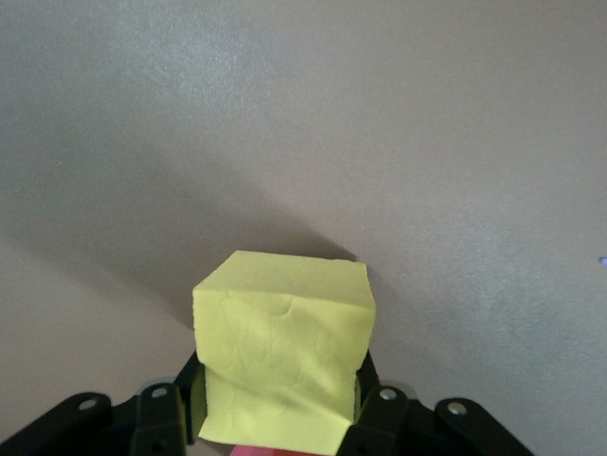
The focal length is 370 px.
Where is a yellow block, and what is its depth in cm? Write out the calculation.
Location: (283, 322)
Edge pixels: (196, 344), (362, 360)
Apparent size = √((362 − 196)² + (360 − 344)²) = 167 px
Actual size ≈ 5.9 cm
Distance = focal length × actual size ÷ apparent size = 370 × 5.9 ÷ 167 = 13.1 cm
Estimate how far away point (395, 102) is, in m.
0.173
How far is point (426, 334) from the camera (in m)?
0.192
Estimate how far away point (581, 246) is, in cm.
18.0
